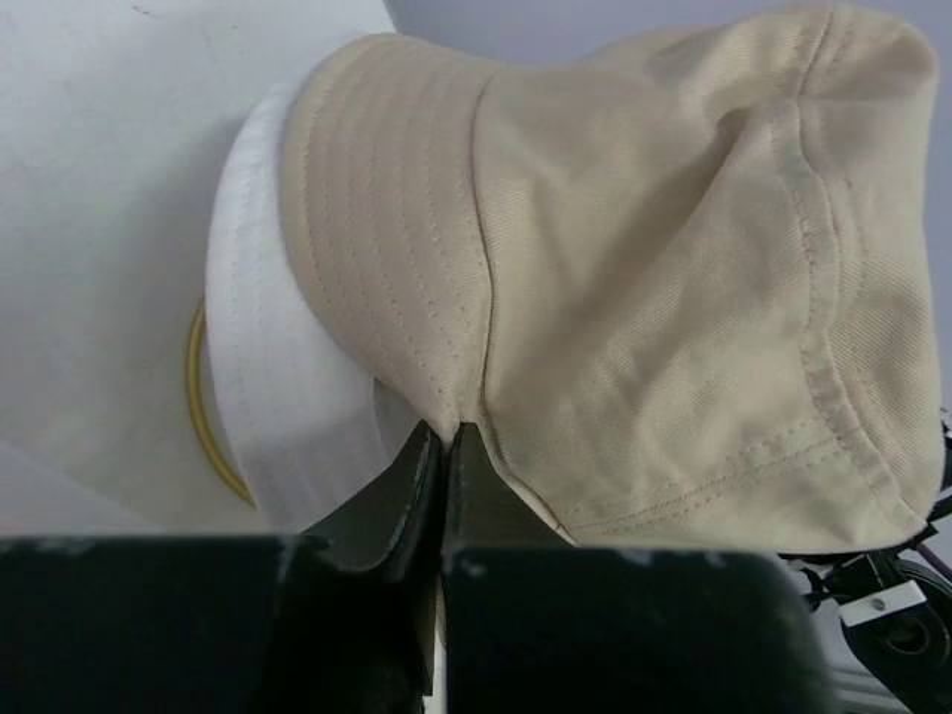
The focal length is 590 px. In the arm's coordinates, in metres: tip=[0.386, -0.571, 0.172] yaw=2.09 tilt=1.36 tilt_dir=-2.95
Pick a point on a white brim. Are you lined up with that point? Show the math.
White brim: pixel (313, 427)
Going straight down, the gripper lands at: (157, 465)
Gap right in the picture ≈ -0.021 m (as if seen from straight overhead; perspective puts the point's pixel right of the landing spot)
Gap up in the picture ≈ -0.001 m
Picture right, in the arm's axes = (cos(yaw), sin(yaw)) = (cos(2.09), sin(2.09)) = (-0.496, 0.868)
Picture up, in the arm's axes = (-sin(yaw), cos(yaw)) = (-0.868, -0.496)
Move = gap right × picture right + gap up × picture up = -0.021 × (-0.496, 0.868) + (-0.001) × (-0.868, -0.496) = (0.011, -0.018) m
New position = tip + move = (0.386, -0.571) + (0.011, -0.018) = (0.397, -0.589) m
Length of the move = √(0.011² + (-0.018)²) = 0.021 m
Lined up (within 0.02 m)? 0.021 ≥ 0.02, so no
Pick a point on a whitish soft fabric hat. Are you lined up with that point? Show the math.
Whitish soft fabric hat: pixel (640, 259)
Going straight down, the gripper lands at: (157, 465)
Gap right in the picture ≈ 0.024 m
Gap up in the picture ≈ 0.045 m
Picture right, in the arm's axes = (cos(yaw), sin(yaw)) = (cos(2.09), sin(2.09)) = (-0.496, 0.868)
Picture up, in the arm's axes = (-sin(yaw), cos(yaw)) = (-0.868, -0.496)
Move = gap right × picture right + gap up × picture up = 0.024 × (-0.496, 0.868) + 0.045 × (-0.868, -0.496) = (-0.051, -0.001) m
New position = tip + move = (0.386, -0.571) + (-0.051, -0.001) = (0.335, -0.572) m
Length of the move = √((-0.051)² + (-0.001)²) = 0.051 m
Lined up (within 0.02 m)? 0.051 ≥ 0.02, so no
